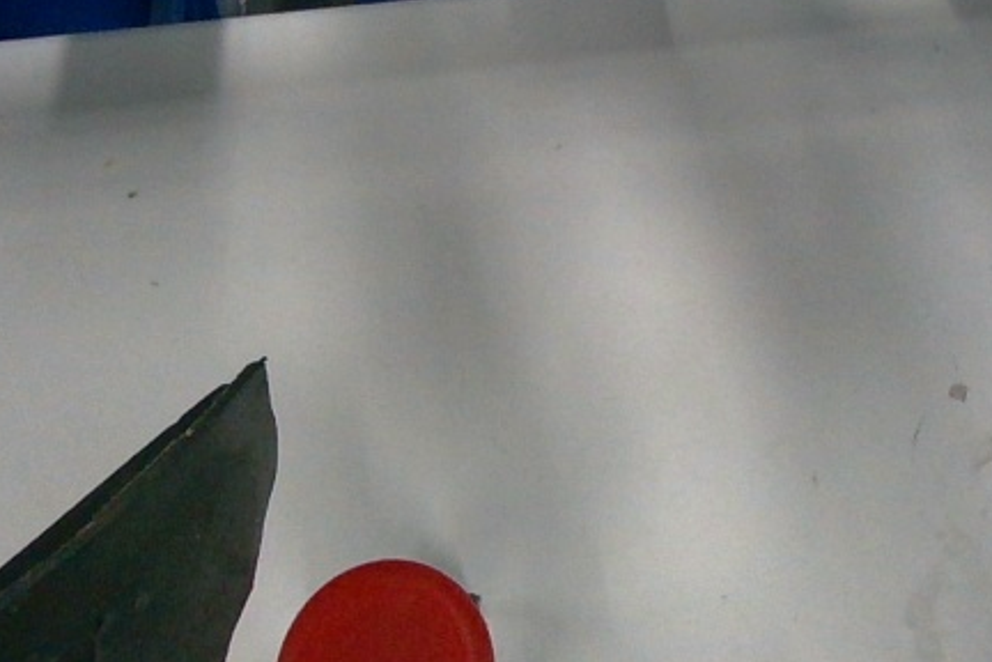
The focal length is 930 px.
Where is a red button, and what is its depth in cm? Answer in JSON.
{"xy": [389, 649], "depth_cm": 15.6}
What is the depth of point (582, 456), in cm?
25.3
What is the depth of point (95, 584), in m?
0.070
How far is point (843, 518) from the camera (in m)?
0.245
